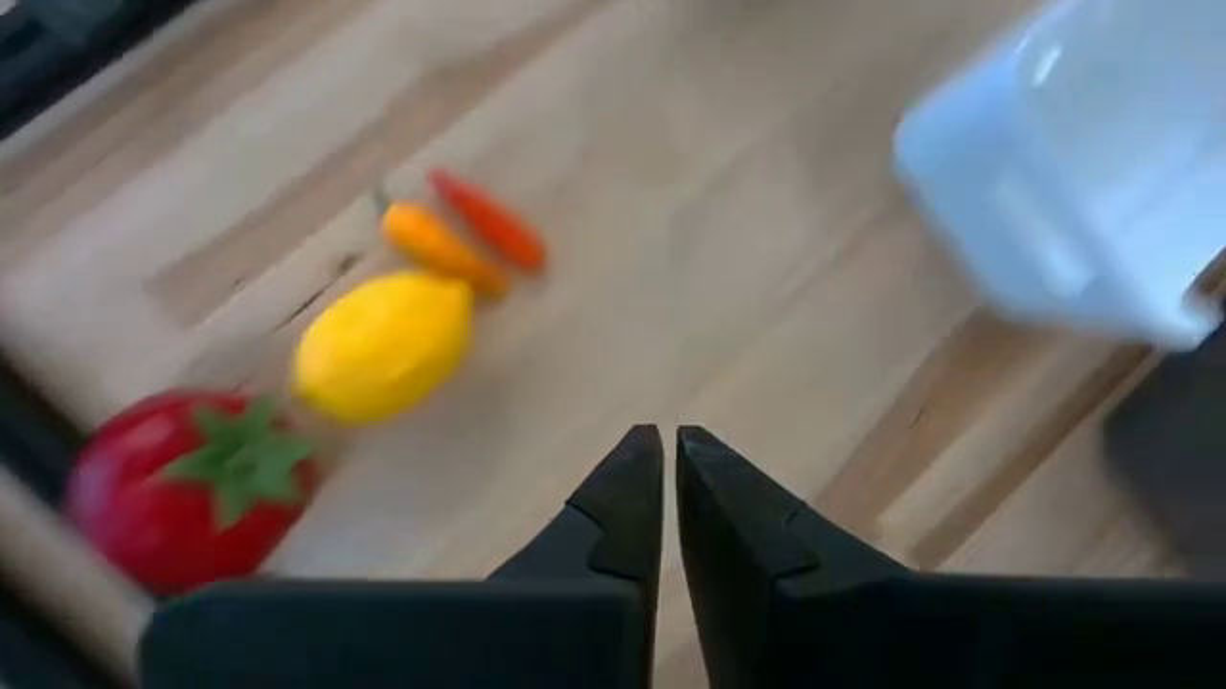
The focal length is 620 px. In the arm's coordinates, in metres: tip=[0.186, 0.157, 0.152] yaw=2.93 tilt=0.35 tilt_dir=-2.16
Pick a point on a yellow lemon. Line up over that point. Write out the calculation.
Yellow lemon: at (385, 343)
Spot straight below the gripper: (591, 385)
Error right in the picture ~ -0.076 m
Error up in the picture ~ 0.020 m
Picture right, in the arm's axes = (cos(yaw), sin(yaw)) = (cos(2.93), sin(2.93)) = (-0.978, 0.210)
Picture up, in the arm's axes = (-sin(yaw), cos(yaw)) = (-0.210, -0.978)
Move = error right * picture right + error up * picture up = -0.076 * (-0.978, 0.210) + 0.020 * (-0.210, -0.978) = (0.070, -0.036) m
Goal = tip + move = (0.186, 0.157) + (0.070, -0.036) = (0.256, 0.121) m
Length of the move = sqrt(0.070**2 + (-0.036)**2) = 0.079 m
Lined up before the move (within 0.02 m)? 0.079 >= 0.02, so no
